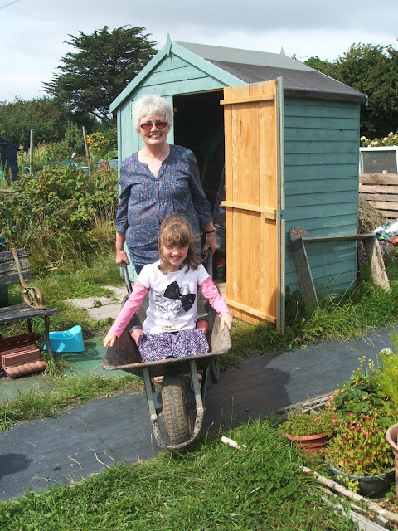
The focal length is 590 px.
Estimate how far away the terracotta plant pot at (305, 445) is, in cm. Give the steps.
Endpoints: (283, 436), (328, 436)
Real size ~ 25.9 cm
Size in pixels = 328 - 283 = 45 px
Distance from the camera = focal length * real size / size in pixels = 590 * 25.9 / 45 = 339.6 cm
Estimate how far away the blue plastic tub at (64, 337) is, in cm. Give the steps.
Endpoints: (49, 338), (83, 338)
Real size ~ 31.3 cm
Size in pixels = 83 - 49 = 34 px
Distance from the camera = focal length * real size / size in pixels = 590 * 31.3 / 34 = 543.1 cm
